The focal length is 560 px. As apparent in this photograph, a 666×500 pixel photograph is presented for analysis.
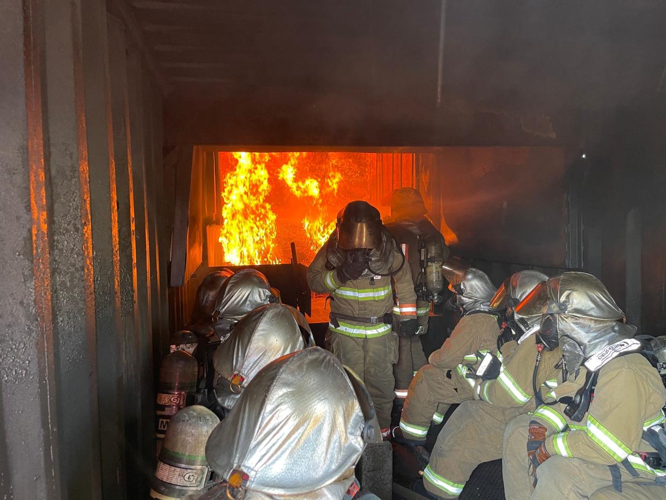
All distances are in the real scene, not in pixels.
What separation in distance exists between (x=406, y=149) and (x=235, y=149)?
193 cm

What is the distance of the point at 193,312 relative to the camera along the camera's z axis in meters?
5.02

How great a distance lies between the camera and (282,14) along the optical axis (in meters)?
3.80

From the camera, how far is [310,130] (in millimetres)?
5199

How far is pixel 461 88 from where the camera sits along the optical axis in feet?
16.8

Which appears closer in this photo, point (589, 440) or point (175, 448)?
point (175, 448)

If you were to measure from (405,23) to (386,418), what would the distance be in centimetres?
339

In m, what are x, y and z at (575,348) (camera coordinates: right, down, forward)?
(1.38, 0.56, 3.17)

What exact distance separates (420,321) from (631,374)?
3.39 metres

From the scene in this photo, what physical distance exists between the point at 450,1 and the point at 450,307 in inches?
102

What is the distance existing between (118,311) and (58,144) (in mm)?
1183

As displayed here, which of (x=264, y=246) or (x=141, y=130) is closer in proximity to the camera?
(x=141, y=130)

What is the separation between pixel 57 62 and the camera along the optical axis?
2.16m

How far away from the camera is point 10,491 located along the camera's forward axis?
175 cm

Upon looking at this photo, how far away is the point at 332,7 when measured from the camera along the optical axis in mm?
3713

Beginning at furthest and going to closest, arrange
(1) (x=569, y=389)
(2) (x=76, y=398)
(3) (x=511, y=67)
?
(3) (x=511, y=67)
(1) (x=569, y=389)
(2) (x=76, y=398)

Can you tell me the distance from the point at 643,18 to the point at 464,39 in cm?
134

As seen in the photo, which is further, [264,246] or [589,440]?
[264,246]

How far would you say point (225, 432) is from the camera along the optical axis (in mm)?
1728

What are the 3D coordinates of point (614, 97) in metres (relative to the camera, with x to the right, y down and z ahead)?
(2.58, -1.39, 5.11)

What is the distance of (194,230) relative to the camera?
20.2ft

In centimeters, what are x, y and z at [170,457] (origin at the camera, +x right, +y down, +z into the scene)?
(-67, 86, 230)

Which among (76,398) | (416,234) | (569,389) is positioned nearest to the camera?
(76,398)
